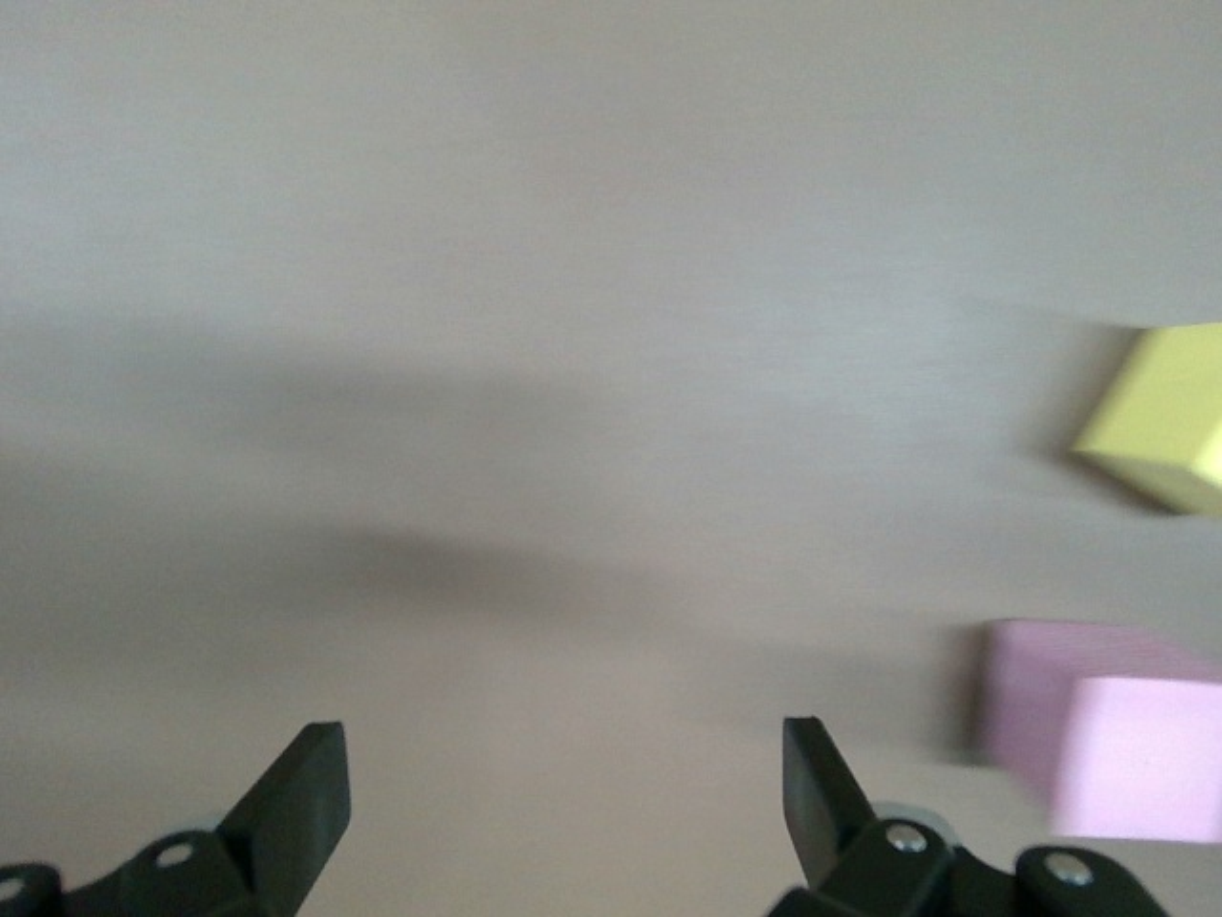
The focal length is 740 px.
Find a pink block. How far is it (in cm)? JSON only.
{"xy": [1100, 711], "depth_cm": 26.7}
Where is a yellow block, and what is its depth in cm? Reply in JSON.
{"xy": [1156, 428], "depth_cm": 27.7}
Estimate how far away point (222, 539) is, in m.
0.309
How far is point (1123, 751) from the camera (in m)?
0.269
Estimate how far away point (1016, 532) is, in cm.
31.4
